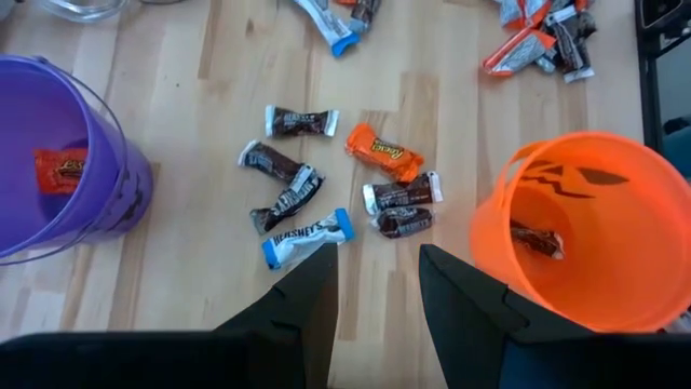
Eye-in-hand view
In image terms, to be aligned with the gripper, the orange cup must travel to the left.
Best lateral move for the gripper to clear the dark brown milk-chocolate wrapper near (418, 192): left.
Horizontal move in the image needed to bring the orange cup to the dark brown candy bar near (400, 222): left.
